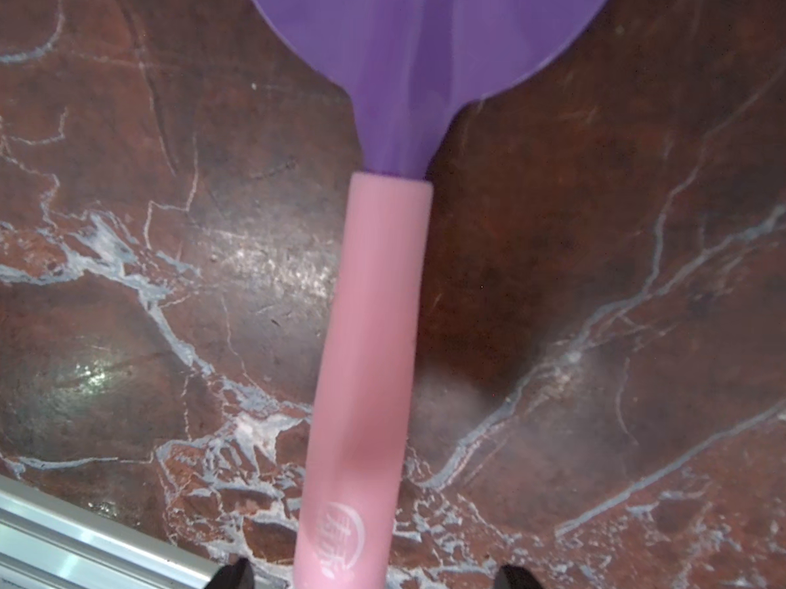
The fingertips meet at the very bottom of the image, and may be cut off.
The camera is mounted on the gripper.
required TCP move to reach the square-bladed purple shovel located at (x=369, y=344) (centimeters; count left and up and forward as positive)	0.1, 4.3, 2.0
